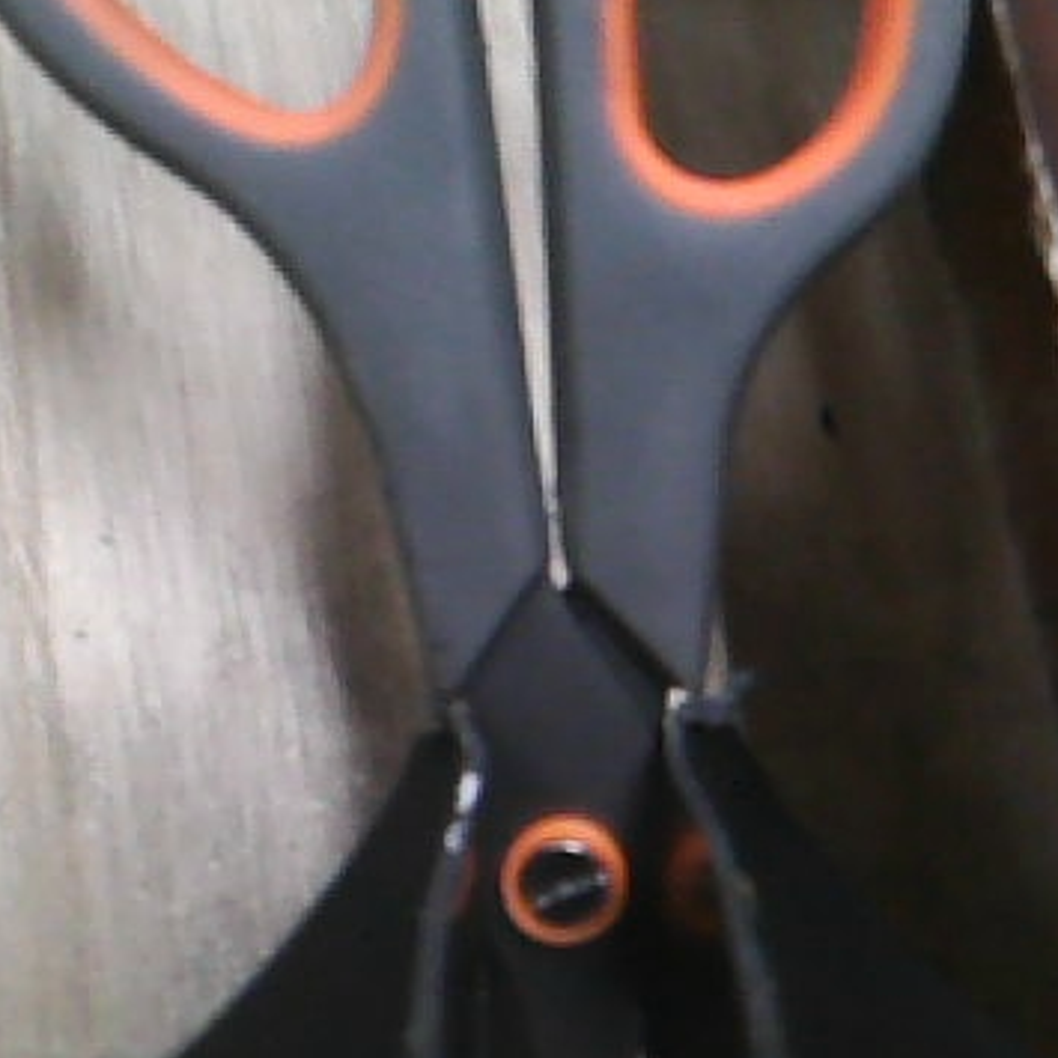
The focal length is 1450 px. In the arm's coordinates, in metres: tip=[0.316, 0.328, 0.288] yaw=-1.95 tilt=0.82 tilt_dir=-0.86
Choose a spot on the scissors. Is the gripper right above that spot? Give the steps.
Scissors: pixel (579, 904)
Going straight down, the gripper lands at: (358, 880)
Gap right in the picture ≈ -0.006 m (measured in the arm's xy plane; from this camera angle, the point appears right of the landing spot)
Gap up in the picture ≈ -0.006 m
Picture right, in the arm's axes = (cos(yaw), sin(yaw)) = (cos(-1.95), sin(-1.95)) = (-0.370, -0.929)
Picture up, in the arm's axes = (-sin(yaw), cos(yaw)) = (0.929, -0.370)
Move = gap right × picture right + gap up × picture up = -0.006 × (-0.370, -0.929) + (-0.006) × (0.929, -0.370) = (-0.003, 0.008) m
Goal = tip + move = (0.316, 0.328) + (-0.003, 0.008) = (0.313, 0.336) m
Length of the move = √((-0.003)² + 0.008²) = 0.009 m
Lined up (within 0.02 m)? 0.009 < 0.02, so yes
